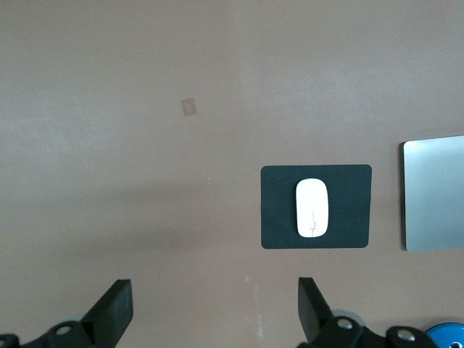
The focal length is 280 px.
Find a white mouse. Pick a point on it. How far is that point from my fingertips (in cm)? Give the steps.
Where the fingertips would meet: pixel (216, 283), depth: about 16.4 cm
White mouse: pixel (312, 190), depth: about 51.4 cm
Ahead = object depth - fingertip depth = 51.4 - 16.4 = 35.0 cm
Right of the fingertips: about 15.3 cm
Down from the fingertips: about -3.8 cm
Total distance = sqrt(ahead^2 + right^2 + down^2) = sqrt(35.0^2 + 15.3^2 + (-3.8)^2) = 38.4 cm
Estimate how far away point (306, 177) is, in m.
0.528
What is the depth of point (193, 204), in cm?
54.1
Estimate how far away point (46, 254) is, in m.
0.564
